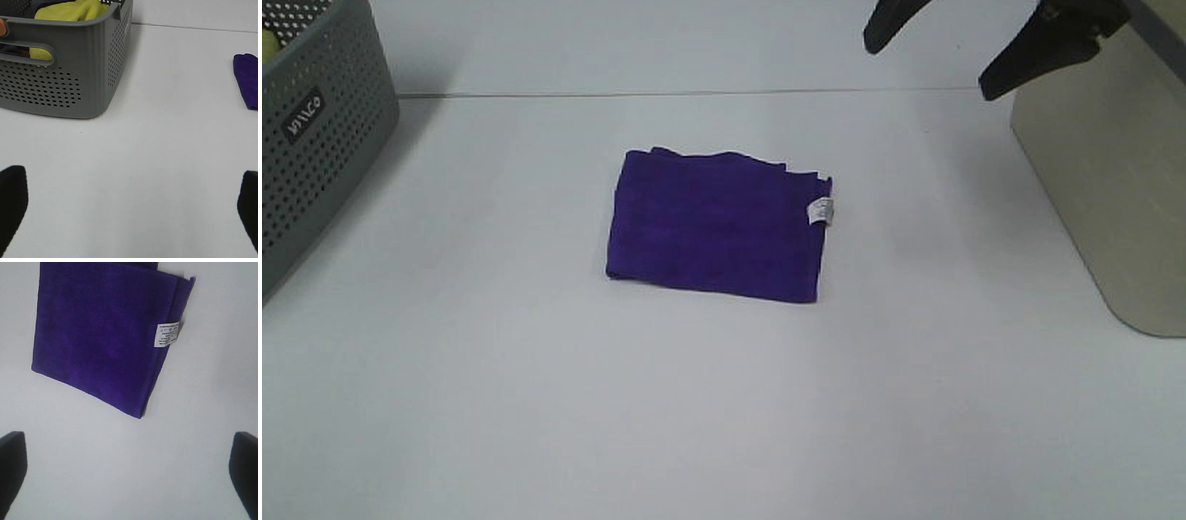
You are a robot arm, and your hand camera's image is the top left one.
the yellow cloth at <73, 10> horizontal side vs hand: Left
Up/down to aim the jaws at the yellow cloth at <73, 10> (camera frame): Up
